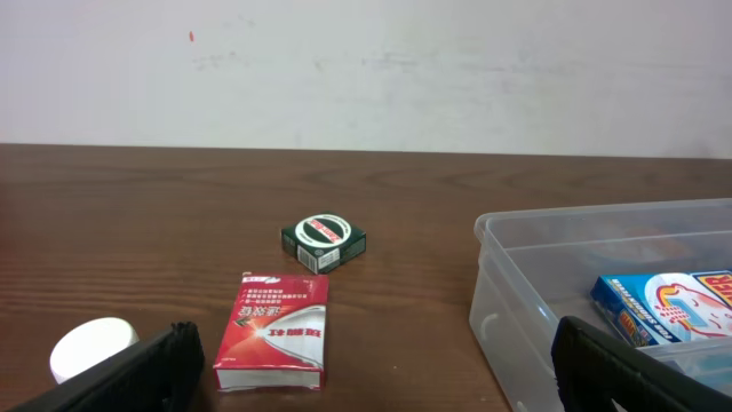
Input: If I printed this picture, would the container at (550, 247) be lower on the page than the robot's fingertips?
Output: no
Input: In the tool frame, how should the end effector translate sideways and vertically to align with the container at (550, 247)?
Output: right: 151 mm / down: 94 mm
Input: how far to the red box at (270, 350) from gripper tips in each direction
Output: left: 66 mm / down: 125 mm / forward: 111 mm
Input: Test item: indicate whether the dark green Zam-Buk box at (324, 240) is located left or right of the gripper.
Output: left
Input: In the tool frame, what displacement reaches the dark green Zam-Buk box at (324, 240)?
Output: left: 44 mm / down: 117 mm / forward: 240 mm
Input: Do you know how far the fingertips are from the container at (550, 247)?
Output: 263 mm
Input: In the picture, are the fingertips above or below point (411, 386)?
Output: above
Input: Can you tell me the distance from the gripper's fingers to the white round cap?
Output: 138 mm
